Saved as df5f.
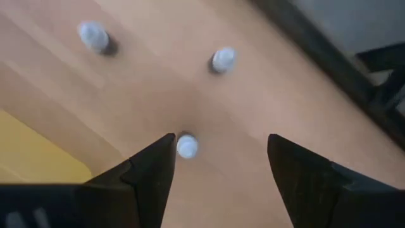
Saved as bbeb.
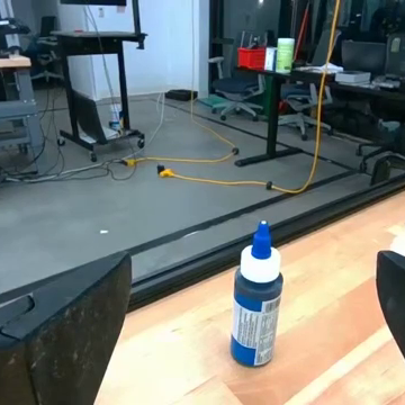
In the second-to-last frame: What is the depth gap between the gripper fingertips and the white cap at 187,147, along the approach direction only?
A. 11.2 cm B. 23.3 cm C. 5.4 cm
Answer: C
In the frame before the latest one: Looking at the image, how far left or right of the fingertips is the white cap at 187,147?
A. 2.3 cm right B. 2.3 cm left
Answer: B
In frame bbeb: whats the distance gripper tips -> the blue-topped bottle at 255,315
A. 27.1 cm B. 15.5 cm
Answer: B
